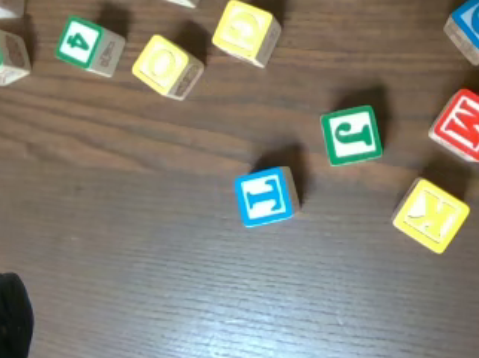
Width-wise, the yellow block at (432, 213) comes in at 0.03 m.
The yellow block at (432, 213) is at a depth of 0.26 m.
